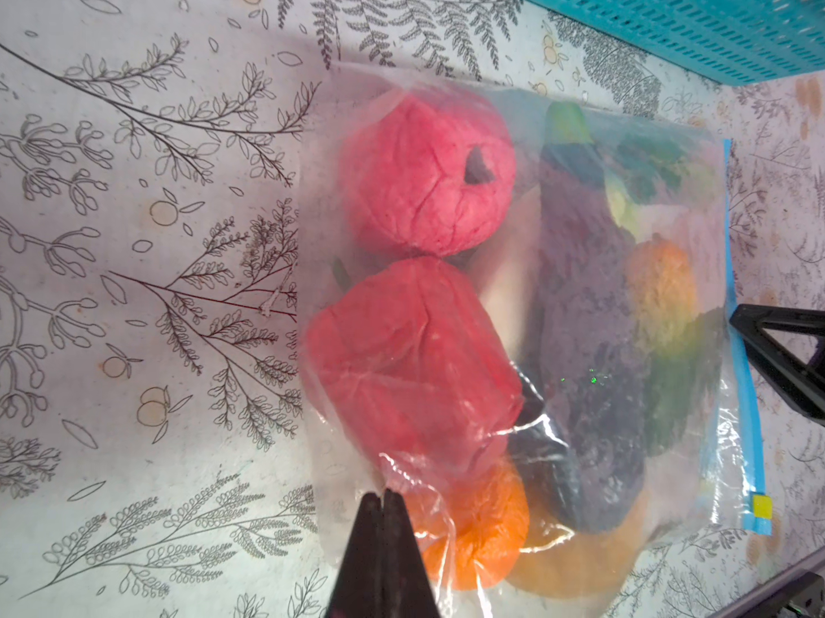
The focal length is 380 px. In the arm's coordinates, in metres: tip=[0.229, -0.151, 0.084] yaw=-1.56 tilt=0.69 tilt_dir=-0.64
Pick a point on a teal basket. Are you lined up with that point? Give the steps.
Teal basket: at (743, 10)
Spot straight below the gripper: (297, 433)
Offset right in the picture ≈ 0.239 m
Offset up in the picture ≈ 0.213 m
Picture right, in the arm's axes = (cos(yaw), sin(yaw)) = (cos(-1.56), sin(-1.56)) = (0.011, -1.000)
Picture up, in the arm's axes = (-sin(yaw), cos(yaw)) = (1.000, 0.011)
Move = offset right · picture right + offset up · picture up = 0.239 · (0.011, -1.000) + 0.213 · (1.000, 0.011) = (0.216, -0.237) m
New position = tip + move = (0.229, -0.151) + (0.216, -0.237) = (0.445, -0.388) m
Distance to move = √(0.216² + (-0.237)²) = 0.321 m
Lined up (within 0.02 m)? 0.321 ≥ 0.02, so no
